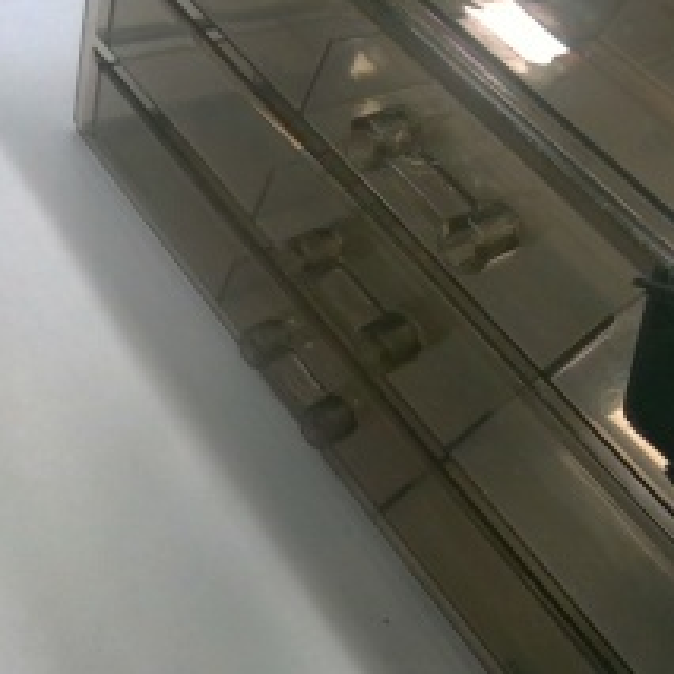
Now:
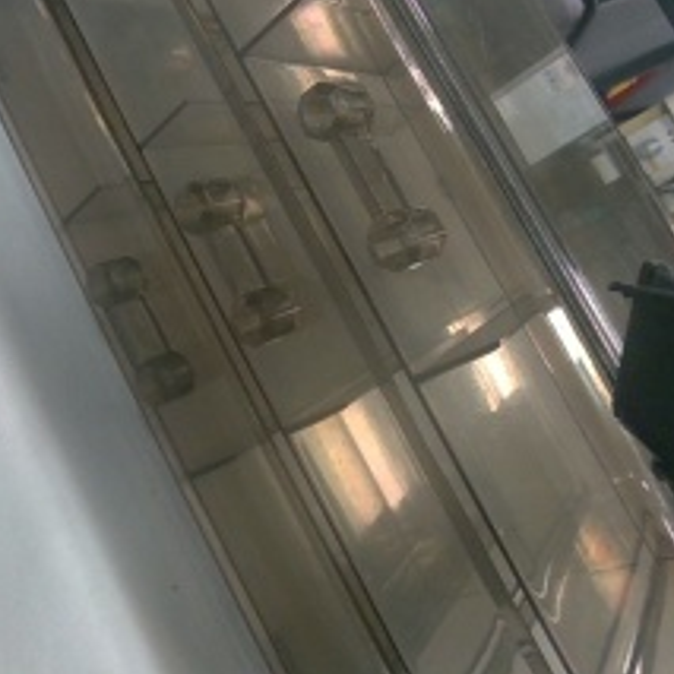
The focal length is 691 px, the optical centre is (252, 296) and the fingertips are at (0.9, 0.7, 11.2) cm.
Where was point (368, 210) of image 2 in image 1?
[432, 222]
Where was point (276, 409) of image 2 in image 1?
[434, 432]
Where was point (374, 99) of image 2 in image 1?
[415, 113]
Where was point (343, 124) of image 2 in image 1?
[384, 150]
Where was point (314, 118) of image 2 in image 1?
[362, 152]
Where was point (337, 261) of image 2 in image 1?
[434, 275]
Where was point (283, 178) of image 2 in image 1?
[376, 215]
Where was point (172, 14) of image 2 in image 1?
[241, 94]
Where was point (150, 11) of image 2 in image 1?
[223, 97]
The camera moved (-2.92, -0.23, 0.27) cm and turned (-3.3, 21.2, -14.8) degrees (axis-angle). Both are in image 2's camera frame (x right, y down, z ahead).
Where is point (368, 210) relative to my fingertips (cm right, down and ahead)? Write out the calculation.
Same point in image 1: (432, 222)
Lens distortion: small
Corrected for the turn = (432, 222) rotated by (3.3, -21.2, 14.8) degrees = (193, 199)
Parallax in x = 193 - 368 = -175 px
Pixels from centre = 193 - 252 = -59 px
Depth = (focal length · move right - pixels from centre · move ahead) / parallax = (691 · (-2.92) - (-59) · 0.27) / (-175) = (-2017.72 - (-15.93)) / (-175) = -2001.79 / (-175) = 11.4 cm
Right of the camera = (x - centre x) · depth / focal length = (368 - 252) · 11.4 / 691 = 1.9 cm
Down from the camera = (y - centre y) · depth / focal length = (210 - 296) · 11.4 / 691 = -1.4 cm
From the fingertips = (right, down, depth) - fingertips = (1.9, -1.4, 11.4) - (0.9, 0.7, 11.2) = (1.0, -2.1, 0.2) cm
Would the fingertips close on that exact spot? no
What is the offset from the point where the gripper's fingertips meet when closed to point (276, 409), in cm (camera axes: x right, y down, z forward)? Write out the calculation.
Same point in image 1: (434, 432)
Lens distortion: small
Corrected for the turn = (434, 432) rotated by (3.3, -21.2, 14.8) degrees = (142, 397)
Parallax in x = 142 - 276 = -134 px
Pixels from centre = 142 - 252 = -110 px
Depth = (focal length · move right - pixels from centre · move ahead) / parallax = (691 · (-2.92) - (-110) · 0.27) / (-134) = (-2017.72 - (-29.7)) / (-134) = -1988.02 / (-134) = 14.8 cm
Right of the camera = (x - centre x) · depth / focal length = (276 - 252) · 14.8 / 691 = 0.5 cm
Down from the camera = (y - centre y) · depth / focal length = (409 - 296) · 14.8 / 691 = 2.4 cm
From the fingertips = (right, down, depth) - fingertips = (0.5, 2.4, 14.8) - (0.9, 0.7, 11.2) = (-0.4, 1.7, 3.6) cm
Would the fingertips close on that exact spot? no
